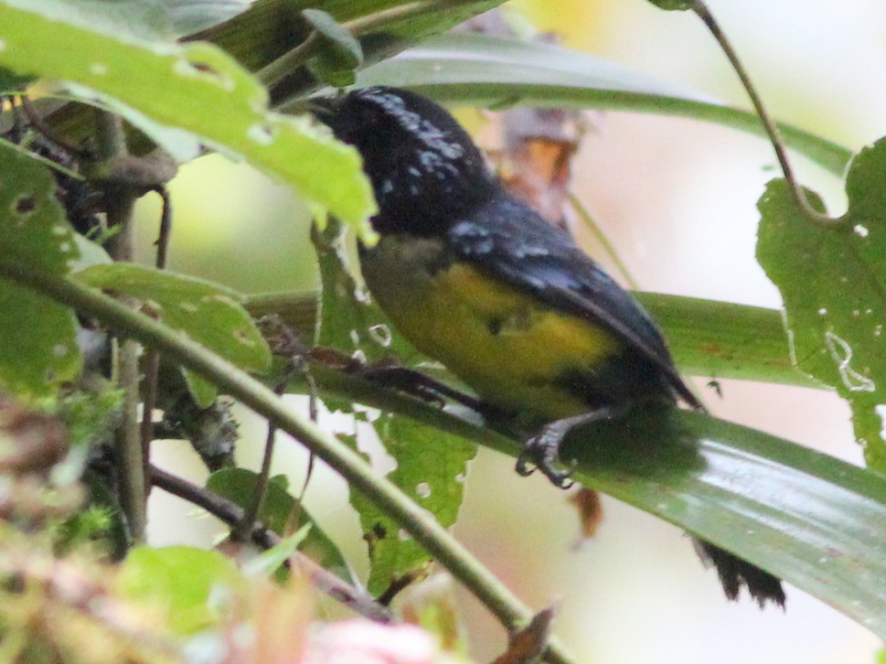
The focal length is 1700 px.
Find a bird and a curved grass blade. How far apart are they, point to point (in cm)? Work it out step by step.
Bird: at (503, 293), depth ~ 37.5 cm
Curved grass blade: at (564, 86), depth ~ 37.5 cm
Gap across the image ~ 4.8 cm
Depth gap = 37.5 - 37.5 = 0.0 cm
Straight-line distance = sqrt(gap across the image**2 + depth gap**2) = sqrt(4.8**2 + 0.0**2) = 4.8 cm
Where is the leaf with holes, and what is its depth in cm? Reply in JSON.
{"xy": [396, 433], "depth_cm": 35.2}
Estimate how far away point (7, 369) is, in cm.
27.5
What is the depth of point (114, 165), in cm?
30.0
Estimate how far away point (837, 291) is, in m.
0.334
